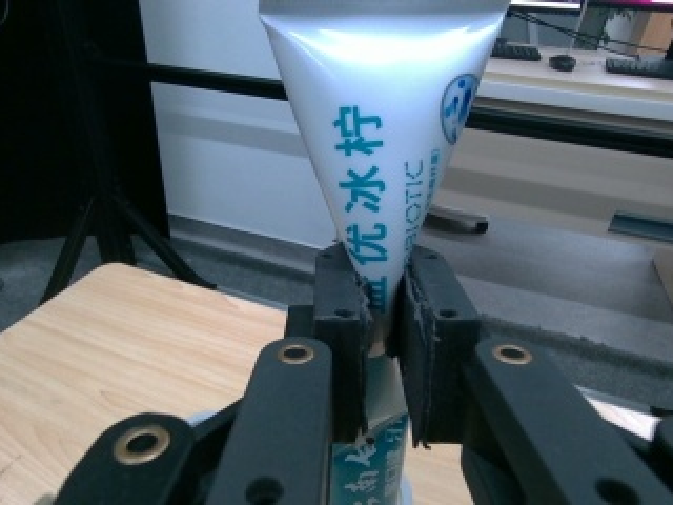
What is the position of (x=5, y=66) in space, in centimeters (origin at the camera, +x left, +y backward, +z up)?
(91.6, -125.2, 51.5)

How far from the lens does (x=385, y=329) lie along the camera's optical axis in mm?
95

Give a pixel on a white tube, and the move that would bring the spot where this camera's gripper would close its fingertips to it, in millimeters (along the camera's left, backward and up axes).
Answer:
[385, 116], offset (1, 39, 28)

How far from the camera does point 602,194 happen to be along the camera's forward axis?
1244 millimetres

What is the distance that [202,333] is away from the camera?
0.52 metres

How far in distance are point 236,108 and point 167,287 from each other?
0.97 metres

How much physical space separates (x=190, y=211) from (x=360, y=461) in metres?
1.70

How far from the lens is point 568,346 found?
1.36 m

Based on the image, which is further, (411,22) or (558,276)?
(558,276)

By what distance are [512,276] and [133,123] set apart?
135.4 centimetres

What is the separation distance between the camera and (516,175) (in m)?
1.29

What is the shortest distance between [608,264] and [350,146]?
1983mm

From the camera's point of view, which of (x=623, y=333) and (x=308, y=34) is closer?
(x=308, y=34)

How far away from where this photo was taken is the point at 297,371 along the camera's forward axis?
65mm

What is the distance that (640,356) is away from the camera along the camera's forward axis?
1.35 meters

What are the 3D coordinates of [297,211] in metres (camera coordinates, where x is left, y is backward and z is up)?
(0.131, -1.553, 0.139)

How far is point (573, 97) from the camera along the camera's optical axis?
1117 mm

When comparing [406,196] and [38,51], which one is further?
[38,51]
